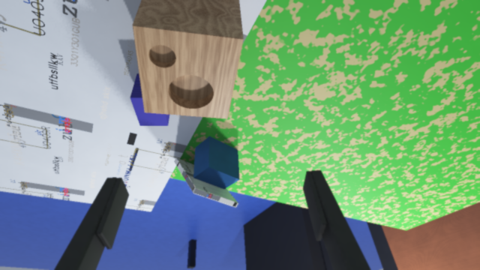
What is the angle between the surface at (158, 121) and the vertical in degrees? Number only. 90
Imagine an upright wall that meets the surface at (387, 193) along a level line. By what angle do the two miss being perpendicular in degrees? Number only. 0
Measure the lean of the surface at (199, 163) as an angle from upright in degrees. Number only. 0
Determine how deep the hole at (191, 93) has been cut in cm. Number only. 1.1
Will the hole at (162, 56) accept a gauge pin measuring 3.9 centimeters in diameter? no
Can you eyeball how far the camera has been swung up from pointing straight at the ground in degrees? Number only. 51
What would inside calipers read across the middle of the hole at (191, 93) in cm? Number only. 3.7
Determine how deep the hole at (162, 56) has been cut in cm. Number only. 0.6
